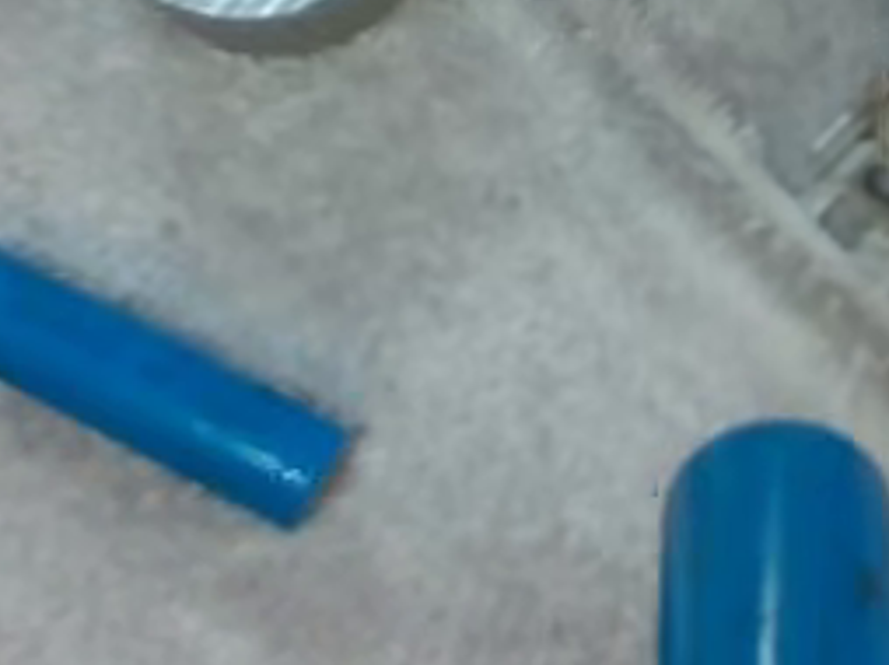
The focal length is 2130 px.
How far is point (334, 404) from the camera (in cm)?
33.4
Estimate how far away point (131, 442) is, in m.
0.322
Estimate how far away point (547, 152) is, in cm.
33.8
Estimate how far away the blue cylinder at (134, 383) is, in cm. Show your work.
Real size ≈ 1.8 cm
Edge pixels: (106, 437), (162, 331)
Apparent size = √((162 − 106)² + (437 − 331)²) = 120 px
Depth = focal length × real size ÷ apparent size = 2130 × 1.8 ÷ 120 = 31.9 cm
